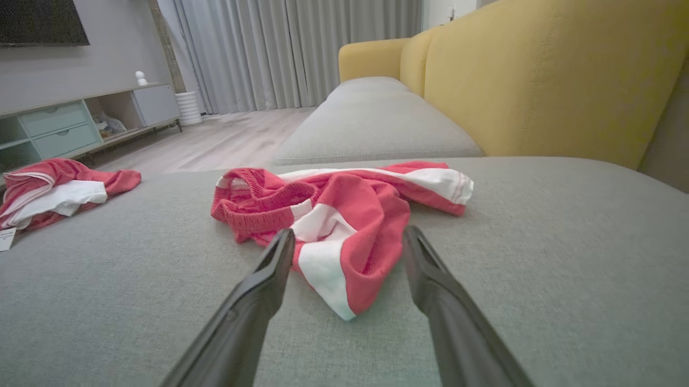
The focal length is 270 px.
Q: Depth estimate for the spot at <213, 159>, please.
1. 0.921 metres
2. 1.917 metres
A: 2
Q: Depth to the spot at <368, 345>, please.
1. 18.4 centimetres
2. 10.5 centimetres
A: 1
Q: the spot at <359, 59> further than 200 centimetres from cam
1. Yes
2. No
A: 1
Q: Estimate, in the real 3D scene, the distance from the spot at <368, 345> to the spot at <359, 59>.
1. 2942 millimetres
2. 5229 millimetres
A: 1
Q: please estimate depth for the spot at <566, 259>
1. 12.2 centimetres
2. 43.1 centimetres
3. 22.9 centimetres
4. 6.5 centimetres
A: 3
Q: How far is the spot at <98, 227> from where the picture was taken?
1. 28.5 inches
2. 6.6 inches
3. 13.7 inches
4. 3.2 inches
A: 3
